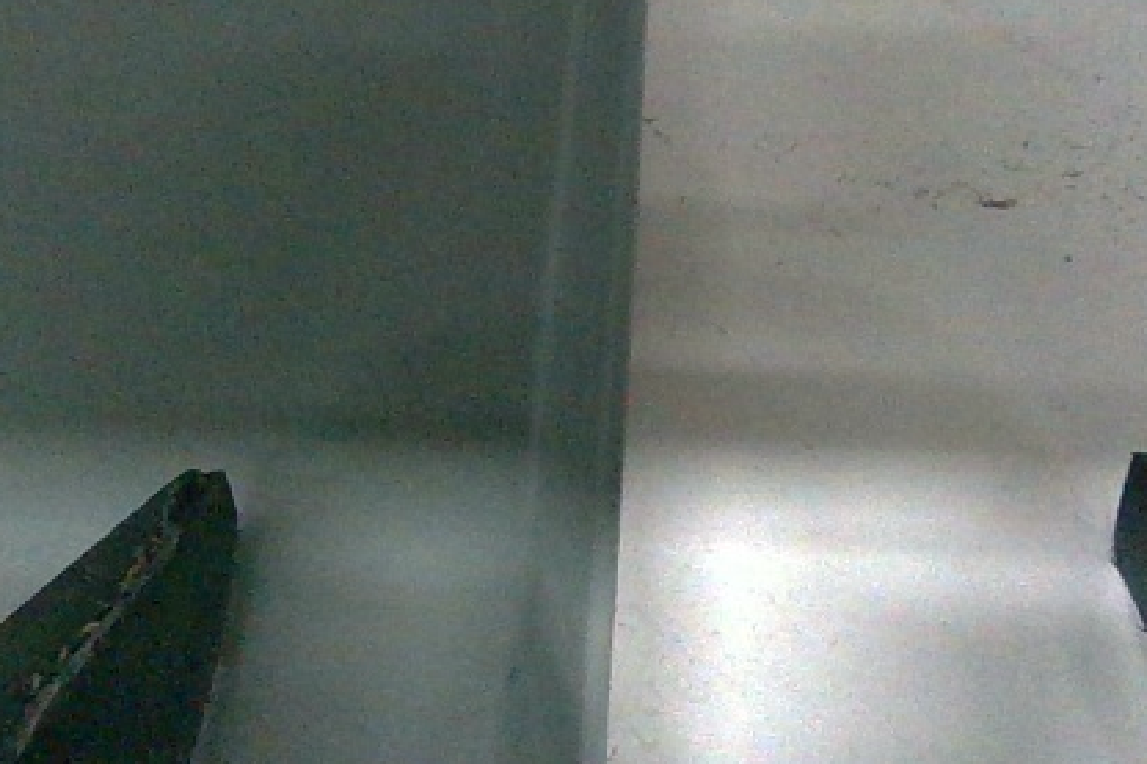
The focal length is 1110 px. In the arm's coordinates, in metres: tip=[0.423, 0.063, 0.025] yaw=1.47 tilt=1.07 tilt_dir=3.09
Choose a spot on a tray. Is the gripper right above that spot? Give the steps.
Tray: pixel (158, 9)
Spot straight below the gripper: (672, 516)
Offset right in the picture ≈ -0.064 m
Offset up in the picture ≈ 0.065 m
Picture right, in the arm's axes = (cos(yaw), sin(yaw)) = (cos(1.47), sin(1.47)) = (0.101, 0.995)
Picture up, in the arm's axes = (-sin(yaw), cos(yaw)) = (-0.995, 0.101)
Move = offset right * picture right + offset up * picture up = -0.064 * (0.101, 0.995) + 0.065 * (-0.995, 0.101) = (-0.071, -0.057) m
New position = tip + move = (0.423, 0.063) + (-0.071, -0.057) = (0.352, 0.006) m
Length of the move = sqrt((-0.071)^2 + (-0.057)^2) = 0.091 m
Lined up (within 0.02 m)? 0.091 >= 0.02, so no
